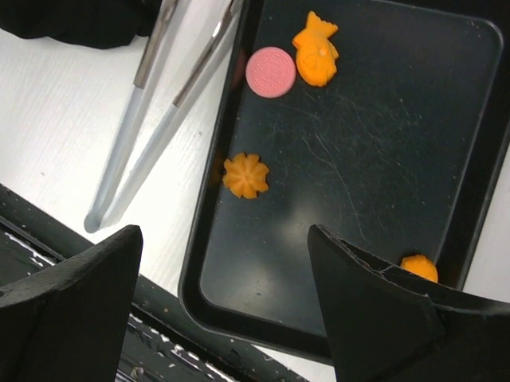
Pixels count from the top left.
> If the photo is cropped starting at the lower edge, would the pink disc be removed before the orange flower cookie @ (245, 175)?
no
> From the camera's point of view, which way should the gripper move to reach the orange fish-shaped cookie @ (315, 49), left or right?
right
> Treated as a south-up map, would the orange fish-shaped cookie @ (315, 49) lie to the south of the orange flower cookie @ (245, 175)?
yes
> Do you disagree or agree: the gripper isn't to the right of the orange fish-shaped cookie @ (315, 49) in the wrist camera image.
agree
